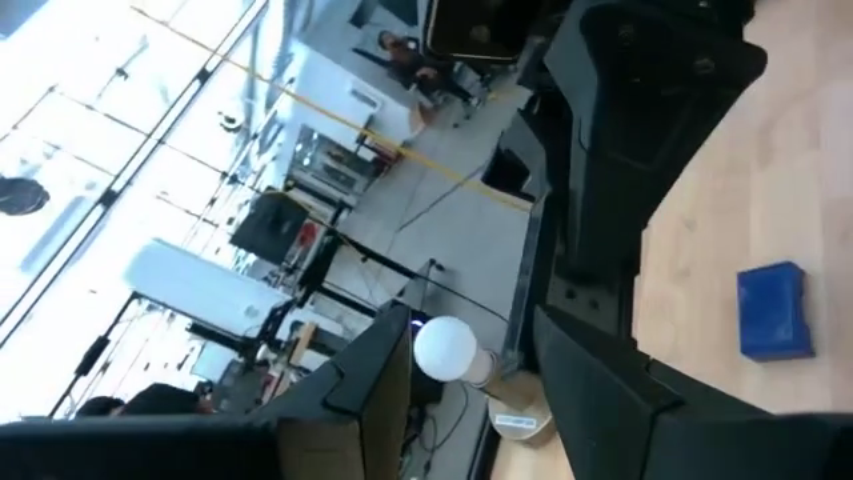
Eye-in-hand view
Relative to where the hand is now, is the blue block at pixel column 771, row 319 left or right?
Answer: right
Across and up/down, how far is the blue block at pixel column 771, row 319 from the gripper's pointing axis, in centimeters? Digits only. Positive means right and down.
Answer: [20.8, 8.3]
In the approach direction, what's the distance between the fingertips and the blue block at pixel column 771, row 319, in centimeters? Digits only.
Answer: 14.5
